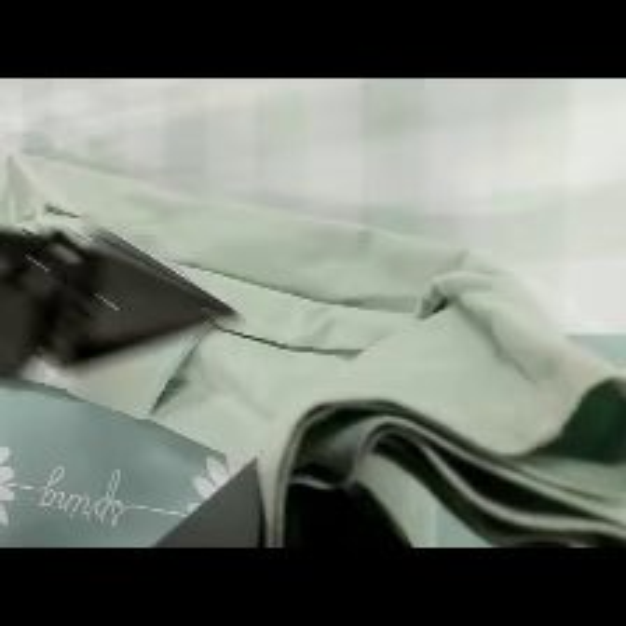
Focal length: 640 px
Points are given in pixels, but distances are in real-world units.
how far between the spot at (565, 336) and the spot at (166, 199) about 29.4 centimetres
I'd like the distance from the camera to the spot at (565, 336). about 34.6 centimetres
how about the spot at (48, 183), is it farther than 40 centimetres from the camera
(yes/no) yes
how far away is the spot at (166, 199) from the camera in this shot about 48.2 centimetres
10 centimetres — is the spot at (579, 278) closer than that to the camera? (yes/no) no
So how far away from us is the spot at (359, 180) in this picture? about 40.5 centimetres
